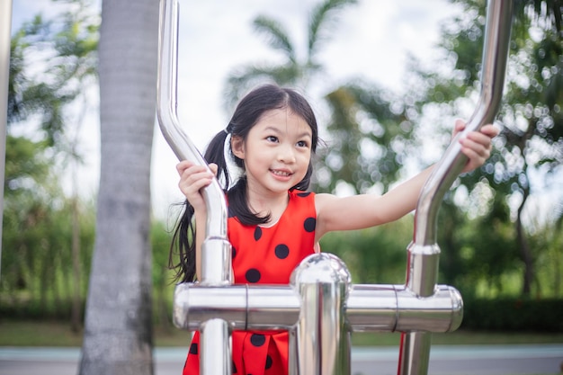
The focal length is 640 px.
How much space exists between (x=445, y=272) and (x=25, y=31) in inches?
475

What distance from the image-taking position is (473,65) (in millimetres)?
12344

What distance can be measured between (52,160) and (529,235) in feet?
40.5

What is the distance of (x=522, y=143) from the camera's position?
14195mm

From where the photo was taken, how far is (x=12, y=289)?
1653cm

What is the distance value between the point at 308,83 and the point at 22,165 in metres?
6.96

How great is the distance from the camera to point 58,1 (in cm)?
1149

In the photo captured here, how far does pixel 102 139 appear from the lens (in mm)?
5871

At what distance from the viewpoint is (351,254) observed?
1752 centimetres

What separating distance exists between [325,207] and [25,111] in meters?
12.2

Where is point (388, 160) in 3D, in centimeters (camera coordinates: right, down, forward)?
(275, -70, 1658)

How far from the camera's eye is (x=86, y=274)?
16.0 metres

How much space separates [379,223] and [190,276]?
507 mm

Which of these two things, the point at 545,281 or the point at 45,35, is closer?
the point at 45,35

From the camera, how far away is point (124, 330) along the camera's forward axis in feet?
19.6

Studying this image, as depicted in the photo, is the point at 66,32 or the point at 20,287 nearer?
the point at 66,32

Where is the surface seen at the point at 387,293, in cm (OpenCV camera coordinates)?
(16, 16, 99)

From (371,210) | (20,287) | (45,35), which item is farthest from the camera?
(20,287)

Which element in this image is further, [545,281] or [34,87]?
[545,281]

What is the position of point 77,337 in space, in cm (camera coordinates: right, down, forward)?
(-472, 348, 1487)

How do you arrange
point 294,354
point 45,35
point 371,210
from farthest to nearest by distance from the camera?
point 45,35, point 371,210, point 294,354

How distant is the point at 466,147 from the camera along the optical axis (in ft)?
3.21

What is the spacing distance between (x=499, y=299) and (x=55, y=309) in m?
11.4
